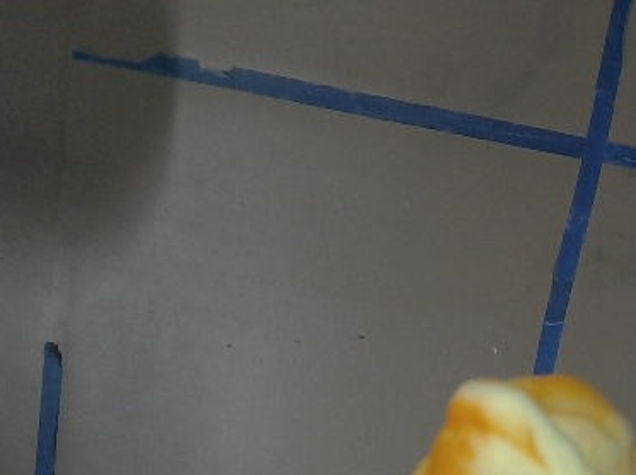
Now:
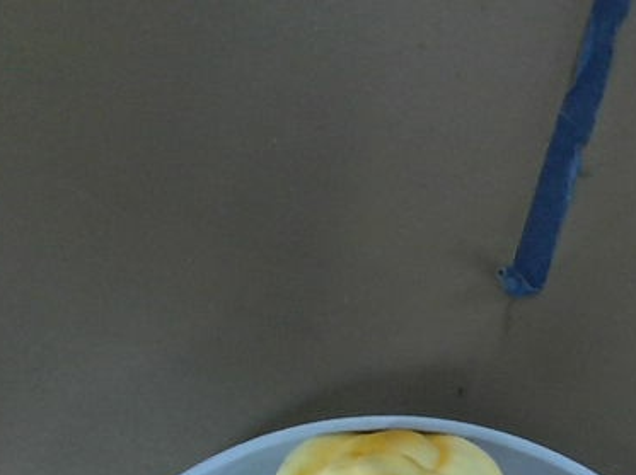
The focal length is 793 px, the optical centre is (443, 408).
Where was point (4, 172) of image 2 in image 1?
out of view
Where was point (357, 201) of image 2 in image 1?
out of view
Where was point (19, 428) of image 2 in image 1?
out of view
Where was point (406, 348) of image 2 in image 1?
out of view
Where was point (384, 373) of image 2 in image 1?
out of view
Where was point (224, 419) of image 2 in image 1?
out of view
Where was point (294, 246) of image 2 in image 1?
out of view
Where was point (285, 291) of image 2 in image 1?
out of view
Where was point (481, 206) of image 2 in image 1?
out of view
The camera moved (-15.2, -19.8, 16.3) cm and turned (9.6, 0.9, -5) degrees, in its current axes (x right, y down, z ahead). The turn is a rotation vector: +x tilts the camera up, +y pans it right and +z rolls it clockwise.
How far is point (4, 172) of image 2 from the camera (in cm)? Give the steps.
Match in image 1: out of view, so can't triangulate
Estimated depth ~ 22.7 cm
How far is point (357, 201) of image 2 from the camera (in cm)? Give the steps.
Match in image 1: out of view, so can't triangulate
Estimated depth ~ 22.5 cm
